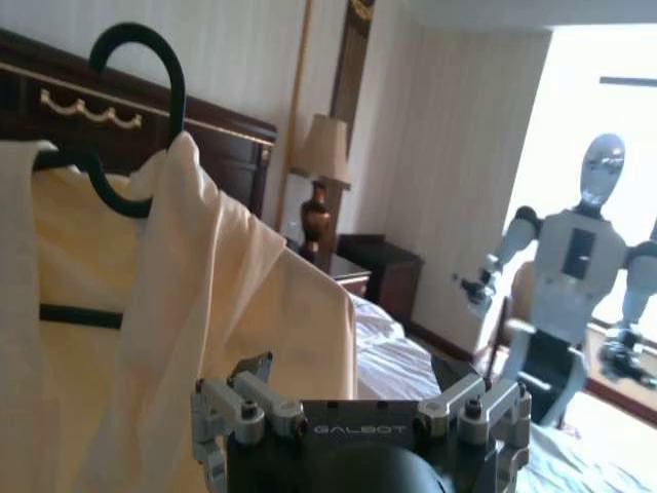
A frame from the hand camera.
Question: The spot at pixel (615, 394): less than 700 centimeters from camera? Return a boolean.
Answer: True

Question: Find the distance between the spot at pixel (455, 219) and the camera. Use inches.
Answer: Around 126.1 inches.

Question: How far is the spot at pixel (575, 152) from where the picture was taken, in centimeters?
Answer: Around 335.6 centimeters.

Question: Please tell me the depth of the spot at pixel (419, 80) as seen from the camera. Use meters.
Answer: Around 3.369 meters.

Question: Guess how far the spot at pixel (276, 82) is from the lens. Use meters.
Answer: Around 2.134 meters.

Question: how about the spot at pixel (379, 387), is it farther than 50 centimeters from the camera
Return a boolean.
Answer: True

